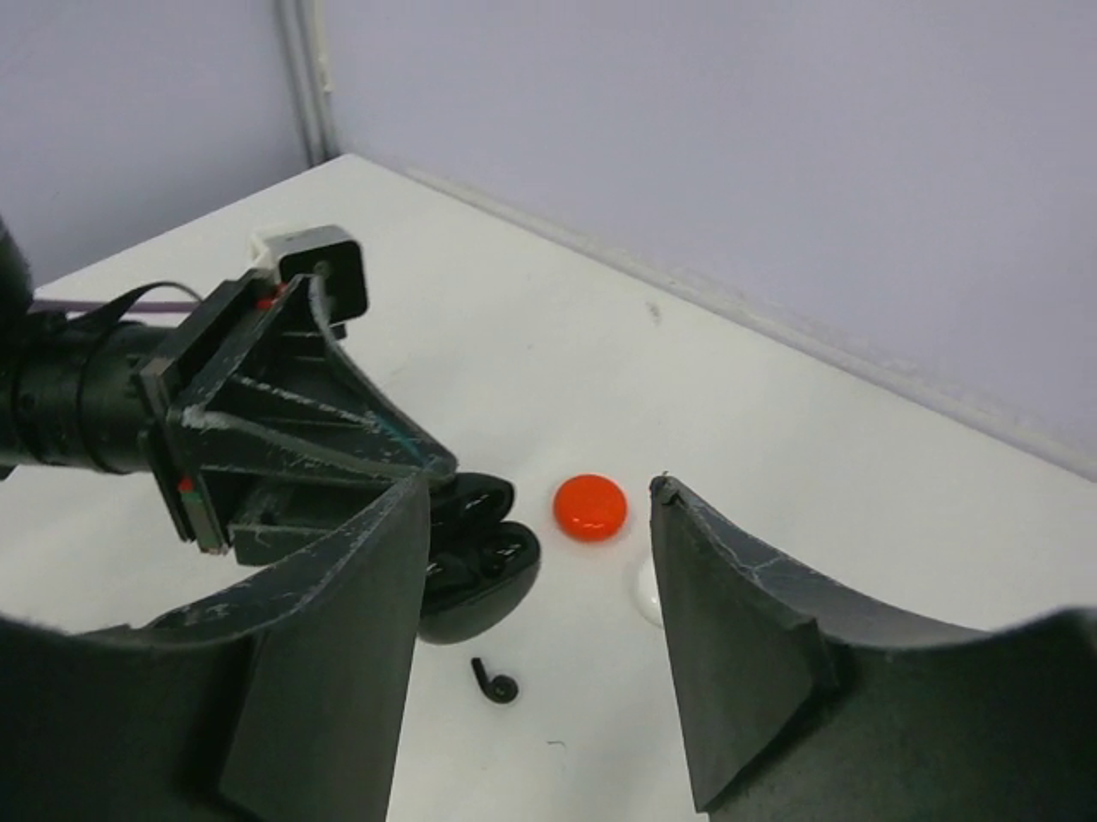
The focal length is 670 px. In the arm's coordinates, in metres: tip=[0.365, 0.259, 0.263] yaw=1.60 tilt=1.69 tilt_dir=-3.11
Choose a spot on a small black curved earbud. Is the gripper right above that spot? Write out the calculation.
Small black curved earbud: pixel (501, 689)
Spot straight below the gripper: (517, 814)
Error right in the picture: about -0.010 m
Error up in the picture: about 0.058 m
Picture right, in the arm's axes = (cos(yaw), sin(yaw)) = (cos(1.60), sin(1.60)) = (-0.029, 1.000)
Picture up, in the arm's axes = (-sin(yaw), cos(yaw)) = (-1.000, -0.029)
Move = error right * picture right + error up * picture up = -0.010 * (-0.029, 1.000) + 0.058 * (-1.000, -0.029) = (-0.058, -0.012) m
Goal = tip + move = (0.365, 0.259) + (-0.058, -0.012) = (0.307, 0.247) m
Length of the move = sqrt((-0.058)^2 + (-0.012)^2) = 0.059 m
Lined up (within 0.02 m)? 0.059 >= 0.02, so no
